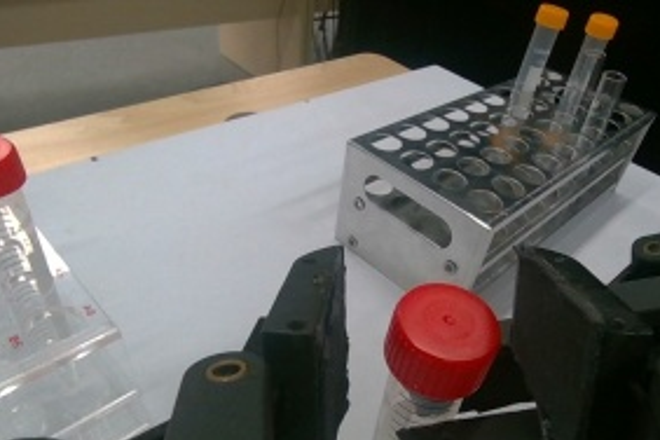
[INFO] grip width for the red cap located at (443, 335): 0.02 metres
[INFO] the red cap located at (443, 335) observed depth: 0.09 metres
